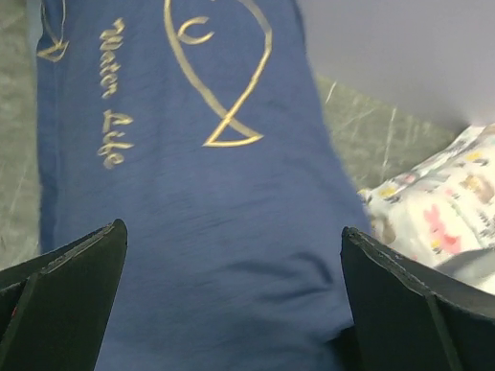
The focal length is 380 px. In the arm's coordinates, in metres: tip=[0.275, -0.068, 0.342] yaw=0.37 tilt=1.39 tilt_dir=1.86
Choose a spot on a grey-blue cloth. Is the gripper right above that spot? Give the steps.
Grey-blue cloth: at (182, 128)
Spot straight below the gripper: (152, 299)
Error right in the picture ≈ 0.002 m
Error up in the picture ≈ 0.137 m
Picture right, in the arm's axes = (cos(yaw), sin(yaw)) = (cos(0.37), sin(0.37)) = (0.932, 0.362)
Picture up, in the arm's axes = (-sin(yaw), cos(yaw)) = (-0.362, 0.932)
Move = error right × picture right + error up × picture up = 0.002 × (0.932, 0.362) + 0.137 × (-0.362, 0.932) = (-0.048, 0.128) m
Target = tip + move = (0.275, -0.068) + (-0.048, 0.128) = (0.227, 0.060) m
Distance to move = √((-0.048)² + 0.128²) = 0.137 m
Lined up (within 0.02 m)? 0.137 ≥ 0.02, so no
